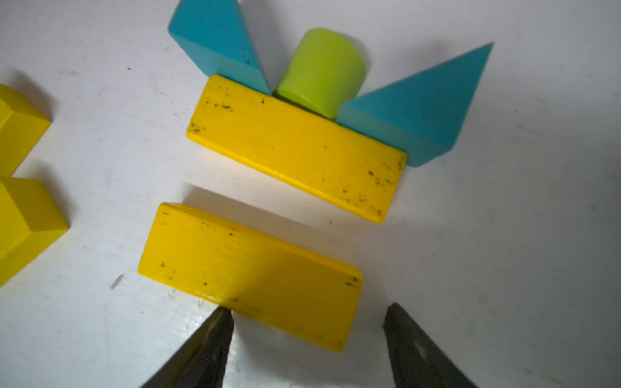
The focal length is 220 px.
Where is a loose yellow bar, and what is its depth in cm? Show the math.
Location: (248, 268)
Opposite edges: (148, 236), (354, 312)
Apparent size = √((354 − 148)² + (312 − 236)²) = 220 px
True size ≈ 8.9 cm
Distance from the camera = focal length × true size ÷ apparent size = 220 × 8.9 ÷ 220 = 8.9 cm
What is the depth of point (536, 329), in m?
0.095
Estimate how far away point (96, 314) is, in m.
0.104
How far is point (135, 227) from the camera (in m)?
0.106
